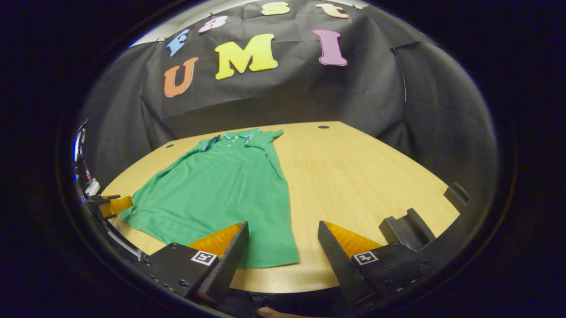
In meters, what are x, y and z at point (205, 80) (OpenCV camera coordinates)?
(-0.449, -0.541, 0.585)

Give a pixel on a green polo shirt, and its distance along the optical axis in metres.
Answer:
(221, 190), 0.263 metres

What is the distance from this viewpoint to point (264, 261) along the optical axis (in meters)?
0.13

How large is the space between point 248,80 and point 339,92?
1.580 ft

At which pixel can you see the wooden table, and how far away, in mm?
(353, 176), 262 mm

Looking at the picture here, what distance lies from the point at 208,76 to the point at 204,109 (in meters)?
0.23

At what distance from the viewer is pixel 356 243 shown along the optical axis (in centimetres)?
8.9

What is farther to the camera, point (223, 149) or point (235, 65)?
point (235, 65)

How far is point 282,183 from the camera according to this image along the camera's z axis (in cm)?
26.6

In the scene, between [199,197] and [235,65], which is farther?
[235,65]

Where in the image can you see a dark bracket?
(407, 227)

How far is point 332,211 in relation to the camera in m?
0.19

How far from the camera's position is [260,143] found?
463 millimetres

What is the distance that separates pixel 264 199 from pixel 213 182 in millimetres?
139

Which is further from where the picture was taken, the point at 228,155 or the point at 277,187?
the point at 228,155

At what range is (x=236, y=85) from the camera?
61.5 cm

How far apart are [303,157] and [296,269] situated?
0.29 metres

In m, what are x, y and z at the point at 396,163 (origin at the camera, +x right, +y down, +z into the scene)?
(0.293, 0.001, 0.282)

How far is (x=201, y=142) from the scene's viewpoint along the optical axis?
55.8 cm

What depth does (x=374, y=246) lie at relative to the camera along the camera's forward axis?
77 mm
